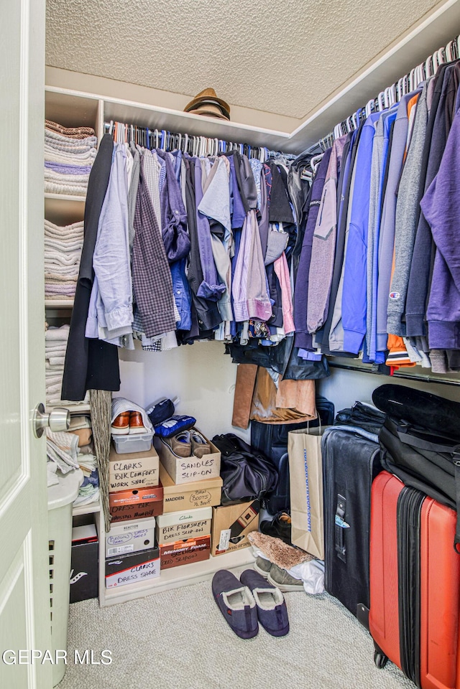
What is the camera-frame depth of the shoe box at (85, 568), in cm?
168.7
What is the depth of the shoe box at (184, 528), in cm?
187.7
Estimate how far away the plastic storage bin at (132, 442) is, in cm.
183.0
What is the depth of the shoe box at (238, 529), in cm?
200.4
